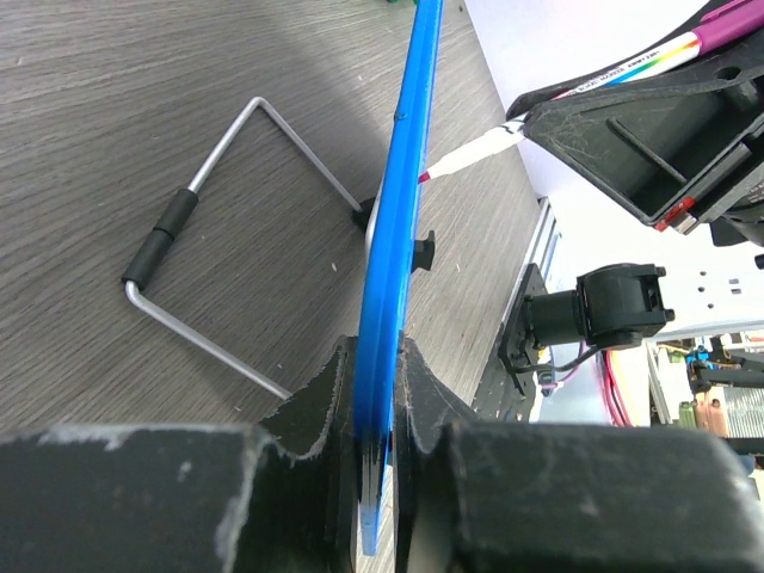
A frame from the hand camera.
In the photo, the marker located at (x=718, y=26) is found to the right of the gripper.
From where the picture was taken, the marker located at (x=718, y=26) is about 19.4 cm away.
